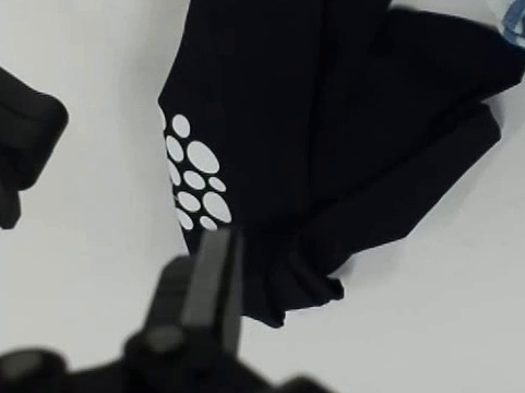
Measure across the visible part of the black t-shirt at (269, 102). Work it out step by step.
Real size ≈ 21.9 cm
Edge pixels: (181, 42), (427, 212)
Apparent size = √((427 − 181)² + (212 − 42)²) = 299 px
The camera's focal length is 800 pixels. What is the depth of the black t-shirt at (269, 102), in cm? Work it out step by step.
Depth = focal length × real size ÷ apparent size = 800 × 21.9 ÷ 299 = 58.6 cm
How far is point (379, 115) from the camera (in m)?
0.572
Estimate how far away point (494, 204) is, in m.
0.627
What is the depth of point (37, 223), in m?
0.666
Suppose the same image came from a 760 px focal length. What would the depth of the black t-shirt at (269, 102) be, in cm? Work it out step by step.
Depth = focal length × real size ÷ apparent size = 760 × 21.9 ÷ 299 = 55.7 cm
